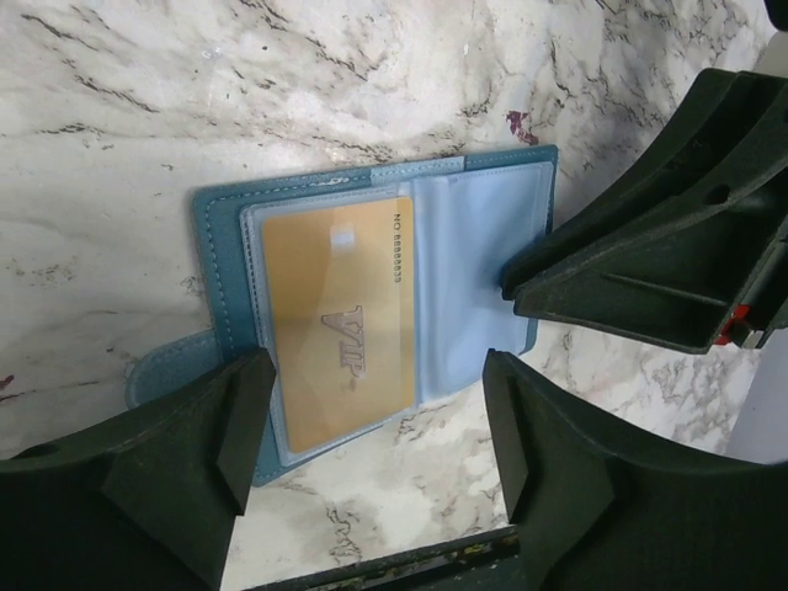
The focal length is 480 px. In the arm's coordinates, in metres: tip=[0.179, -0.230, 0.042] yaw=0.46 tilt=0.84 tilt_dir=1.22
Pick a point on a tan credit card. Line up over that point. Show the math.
Tan credit card: at (337, 261)
Spot straight below the gripper: (334, 338)
Gap right in the image ≈ 0.002 m
Gap up in the image ≈ 0.027 m
Image right, in the arm's axes = (cos(yaw), sin(yaw)) = (cos(0.46), sin(0.46)) = (0.896, 0.444)
Image up, in the arm's axes = (-sin(yaw), cos(yaw)) = (-0.444, 0.896)
Move = gap right × image right + gap up × image up = 0.002 × (0.896, 0.444) + 0.027 × (-0.444, 0.896) = (-0.010, 0.025) m
New position = tip + move = (0.179, -0.230) + (-0.010, 0.025) = (0.169, -0.205) m
Distance to move = √((-0.010)² + 0.025²) = 0.027 m
Lined up before the move (within 0.02 m)? 0.027 ≥ 0.02, so no
